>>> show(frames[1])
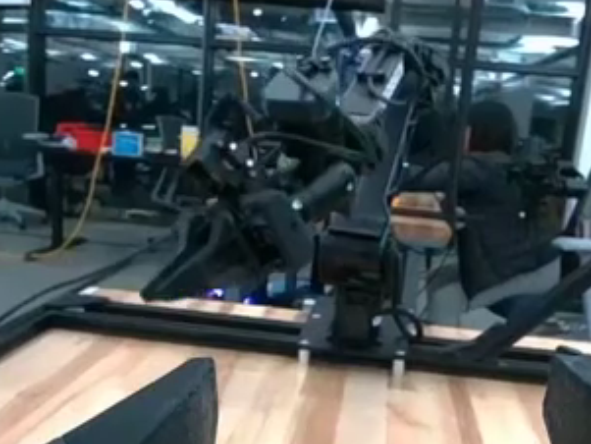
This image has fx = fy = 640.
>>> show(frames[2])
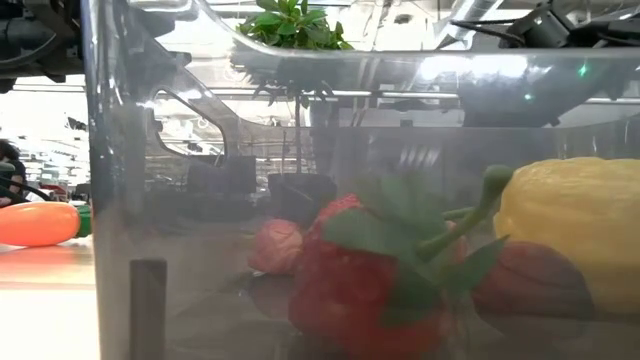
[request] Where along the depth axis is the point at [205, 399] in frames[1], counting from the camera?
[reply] approximately 9.5 cm
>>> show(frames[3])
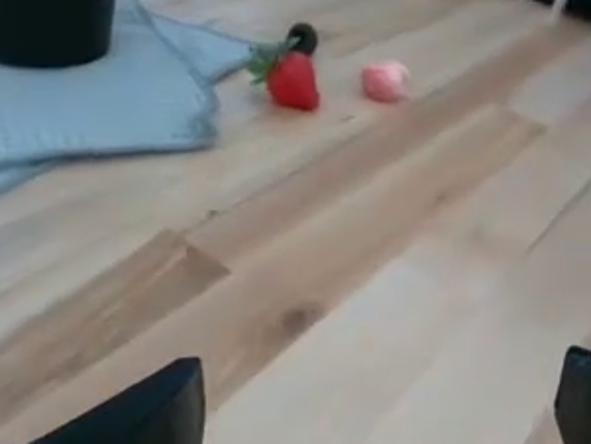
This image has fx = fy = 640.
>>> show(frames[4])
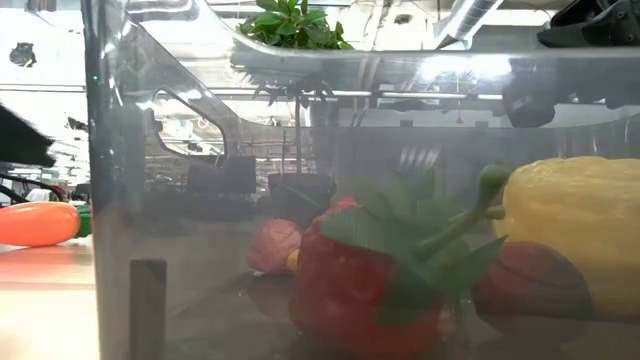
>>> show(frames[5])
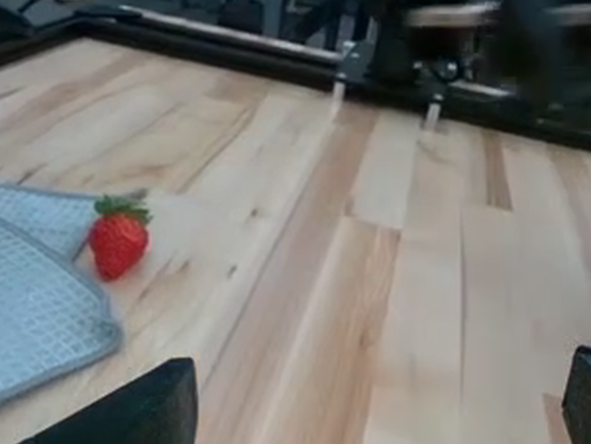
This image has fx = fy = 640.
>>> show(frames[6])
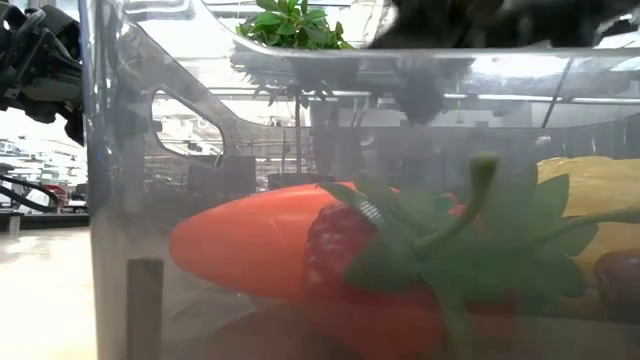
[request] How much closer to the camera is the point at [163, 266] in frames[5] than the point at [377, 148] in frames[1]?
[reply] 20.4 cm
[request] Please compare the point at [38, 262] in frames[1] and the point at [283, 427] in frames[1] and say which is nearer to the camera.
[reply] the point at [283, 427] in frames[1]
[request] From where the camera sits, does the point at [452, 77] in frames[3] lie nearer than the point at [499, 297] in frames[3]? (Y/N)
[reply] N
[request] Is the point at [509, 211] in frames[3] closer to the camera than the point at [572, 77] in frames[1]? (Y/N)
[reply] Y
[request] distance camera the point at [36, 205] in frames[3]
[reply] approximately 29.7 cm
